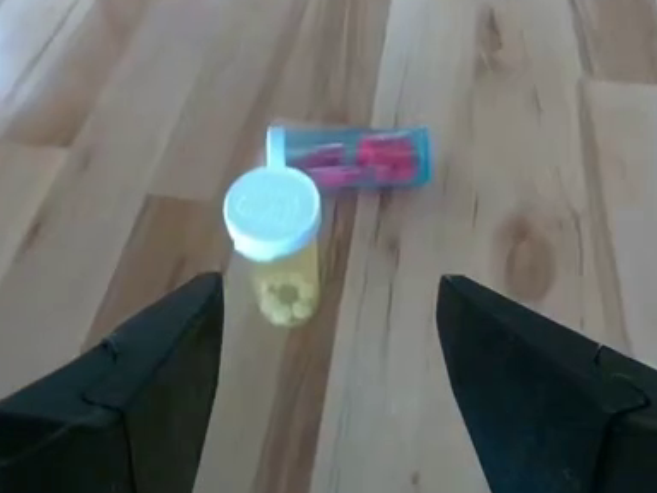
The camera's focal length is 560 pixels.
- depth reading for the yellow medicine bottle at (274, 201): 15 cm
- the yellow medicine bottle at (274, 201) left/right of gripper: Left
